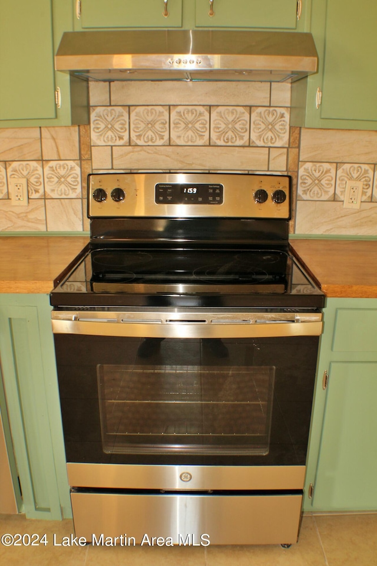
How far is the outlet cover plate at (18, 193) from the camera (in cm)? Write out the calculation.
Endpoints: (18, 177), (19, 205)
Real span ≈ 11.5 cm
Apparent span = √((19 - 18)² + (205 - 177)²) = 28 px
Focal length ≈ 440 px
Distance from the camera = focal length × real span / apparent span = 440 × 11.5 / 28 = 180.7 cm
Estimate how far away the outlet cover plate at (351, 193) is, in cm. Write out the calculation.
Endpoints: (355, 180), (351, 208)
Real span ≈ 11.5 cm
Apparent span = √((355 - 351)² + (208 - 180)²) = 28 px
Distance from the camera = focal length × real span / apparent span = 440 × 11.5 / 28 = 180.7 cm
